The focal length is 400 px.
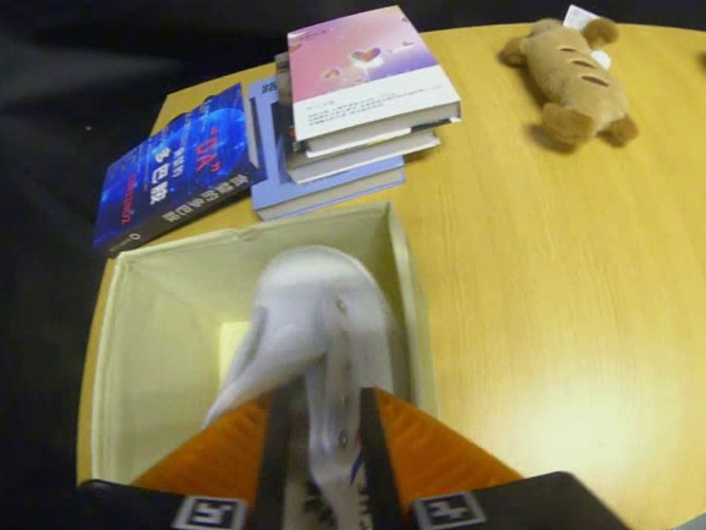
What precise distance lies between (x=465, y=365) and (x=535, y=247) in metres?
0.14

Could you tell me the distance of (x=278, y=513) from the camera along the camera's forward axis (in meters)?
0.07

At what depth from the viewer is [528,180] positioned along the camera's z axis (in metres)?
0.38

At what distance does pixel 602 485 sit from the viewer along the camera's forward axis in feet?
0.79

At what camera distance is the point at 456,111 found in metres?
0.34

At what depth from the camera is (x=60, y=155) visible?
652mm

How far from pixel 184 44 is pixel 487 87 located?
0.51 meters

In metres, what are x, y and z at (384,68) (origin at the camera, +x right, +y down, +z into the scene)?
(0.036, -0.230, 0.366)

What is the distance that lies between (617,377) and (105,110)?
0.95 meters

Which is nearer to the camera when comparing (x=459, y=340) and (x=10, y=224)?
(x=459, y=340)

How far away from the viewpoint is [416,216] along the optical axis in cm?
39.6

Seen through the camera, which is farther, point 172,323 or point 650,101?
point 650,101

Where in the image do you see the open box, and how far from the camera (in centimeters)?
(146, 333), 25.1 centimeters

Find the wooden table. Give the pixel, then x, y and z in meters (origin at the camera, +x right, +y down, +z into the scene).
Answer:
[633,272], at (0.266, 0.014, 0.312)

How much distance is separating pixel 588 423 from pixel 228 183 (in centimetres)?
43.7

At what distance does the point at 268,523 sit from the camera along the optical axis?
70 millimetres

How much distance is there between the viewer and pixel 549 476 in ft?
0.24

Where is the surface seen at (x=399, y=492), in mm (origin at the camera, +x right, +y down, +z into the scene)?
(12, 64, 83)
